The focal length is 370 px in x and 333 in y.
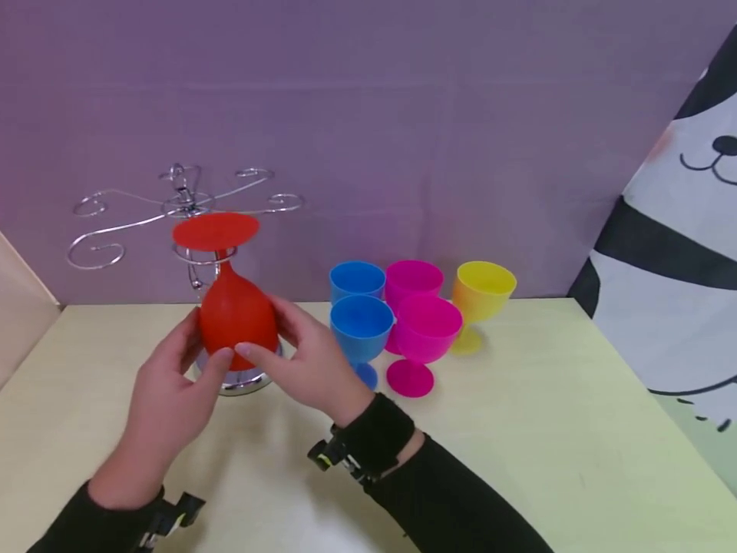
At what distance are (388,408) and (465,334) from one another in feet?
1.158

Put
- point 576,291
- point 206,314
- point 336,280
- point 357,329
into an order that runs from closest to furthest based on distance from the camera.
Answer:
point 206,314 < point 357,329 < point 336,280 < point 576,291

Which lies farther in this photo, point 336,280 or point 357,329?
point 336,280

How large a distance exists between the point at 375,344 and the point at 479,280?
0.198 metres

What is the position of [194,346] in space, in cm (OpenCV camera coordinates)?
(-19.0, 8.4, 38.4)

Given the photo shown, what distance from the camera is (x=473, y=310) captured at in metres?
0.577

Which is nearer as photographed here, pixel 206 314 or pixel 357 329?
pixel 206 314

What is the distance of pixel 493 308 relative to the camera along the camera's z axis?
0.572m

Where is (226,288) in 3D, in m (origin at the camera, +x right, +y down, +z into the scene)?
(-0.141, 0.013, 0.354)

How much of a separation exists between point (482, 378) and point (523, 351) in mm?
105

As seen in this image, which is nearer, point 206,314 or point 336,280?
point 206,314

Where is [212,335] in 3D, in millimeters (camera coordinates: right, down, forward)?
(-159, 66, 361)

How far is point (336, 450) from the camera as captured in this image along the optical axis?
353 mm

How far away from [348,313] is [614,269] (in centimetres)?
51.9

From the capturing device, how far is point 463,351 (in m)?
0.644

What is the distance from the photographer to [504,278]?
55.7 centimetres

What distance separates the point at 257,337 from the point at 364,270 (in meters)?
0.214

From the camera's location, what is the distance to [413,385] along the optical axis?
0.591m

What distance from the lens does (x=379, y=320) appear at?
47.3 centimetres

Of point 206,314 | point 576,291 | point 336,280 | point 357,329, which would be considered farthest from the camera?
point 576,291

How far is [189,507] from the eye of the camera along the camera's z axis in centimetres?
34.7

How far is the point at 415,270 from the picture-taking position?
0.547 metres

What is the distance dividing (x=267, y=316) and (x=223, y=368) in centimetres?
7.4
